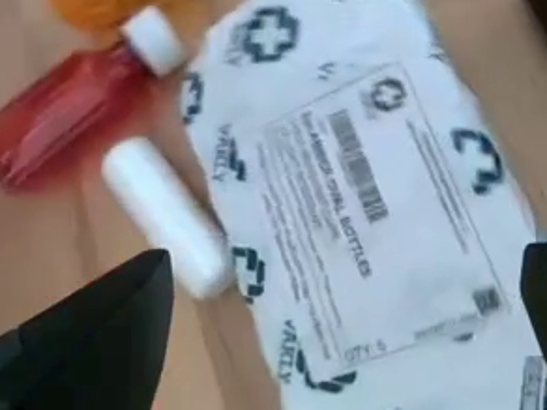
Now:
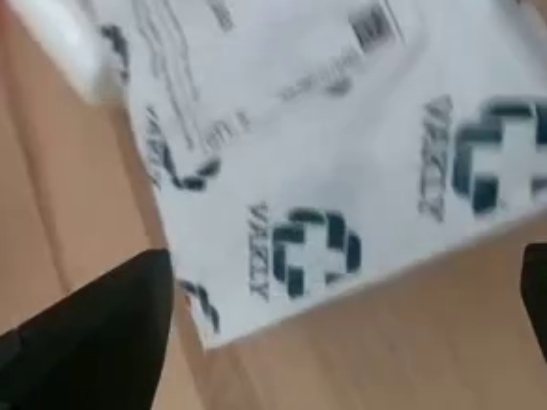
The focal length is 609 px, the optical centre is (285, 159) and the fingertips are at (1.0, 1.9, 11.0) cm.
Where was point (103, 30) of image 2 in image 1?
[236, 250]
